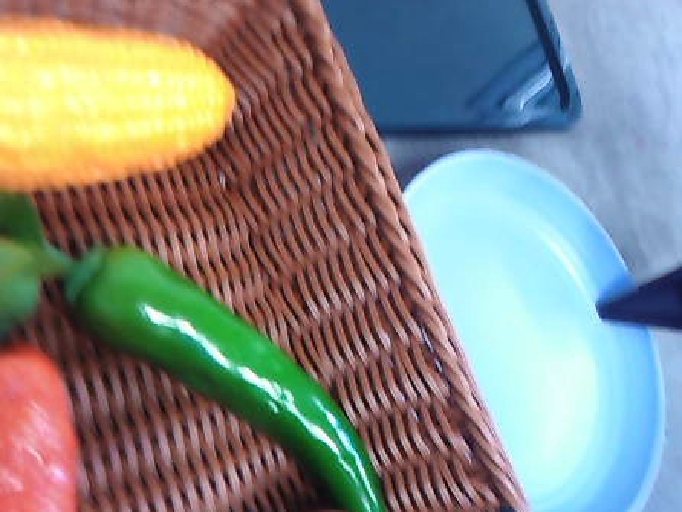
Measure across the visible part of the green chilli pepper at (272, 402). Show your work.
Physical size ≈ 12.4 cm
Endpoints: (79, 261), (378, 479)
Size in the image = √((378 - 79)² + (479 - 261)²) = 370 px
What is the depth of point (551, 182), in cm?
39.4
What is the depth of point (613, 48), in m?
0.530
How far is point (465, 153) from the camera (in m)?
0.357
